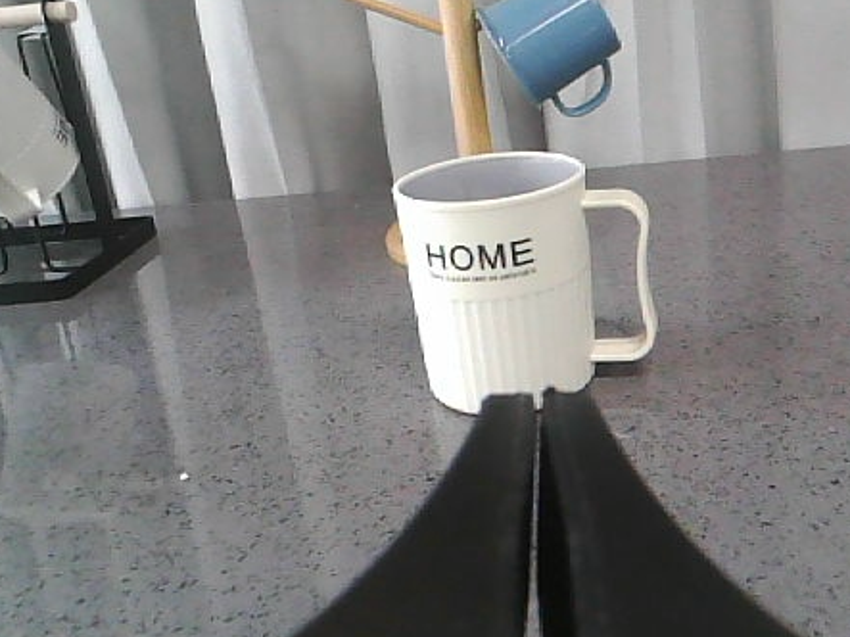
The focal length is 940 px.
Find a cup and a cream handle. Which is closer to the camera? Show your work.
Cup: pixel (549, 29), depth ≈ 56.9 cm
Cream handle: pixel (609, 350), depth ≈ 41.9 cm
Depths: 41.9 < 56.9
Closer: cream handle
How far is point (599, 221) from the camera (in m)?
0.628
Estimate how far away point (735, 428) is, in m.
0.370
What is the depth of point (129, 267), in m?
0.646
